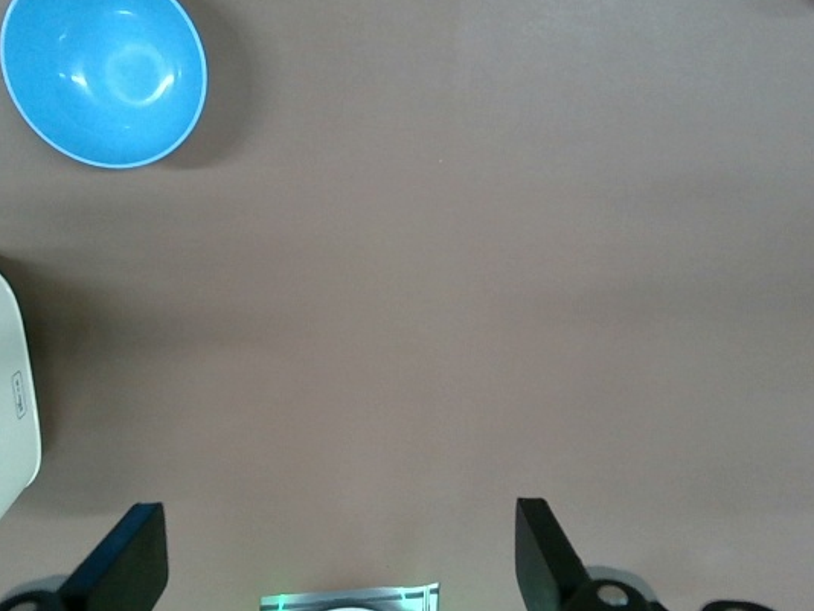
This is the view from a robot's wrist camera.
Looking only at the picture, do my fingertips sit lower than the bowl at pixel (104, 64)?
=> yes
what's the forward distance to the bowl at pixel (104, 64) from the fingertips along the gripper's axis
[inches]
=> about 11.7 in
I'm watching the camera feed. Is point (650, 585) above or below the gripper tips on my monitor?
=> below
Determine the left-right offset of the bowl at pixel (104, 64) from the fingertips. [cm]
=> 19.9 cm to the left
